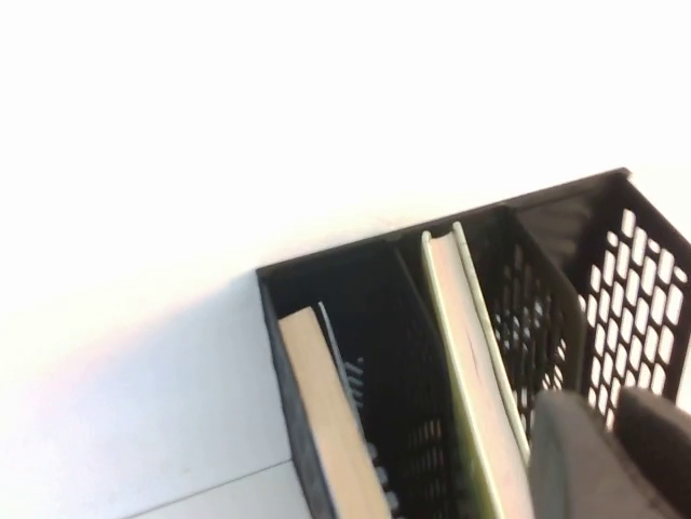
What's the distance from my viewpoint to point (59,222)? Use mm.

370 millimeters

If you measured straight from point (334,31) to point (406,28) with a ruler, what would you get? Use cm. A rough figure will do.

4 centimeters

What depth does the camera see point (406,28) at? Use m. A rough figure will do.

0.36 meters

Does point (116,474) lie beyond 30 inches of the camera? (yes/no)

no

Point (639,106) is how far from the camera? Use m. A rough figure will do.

0.46 meters

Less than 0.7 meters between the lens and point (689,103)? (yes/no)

yes

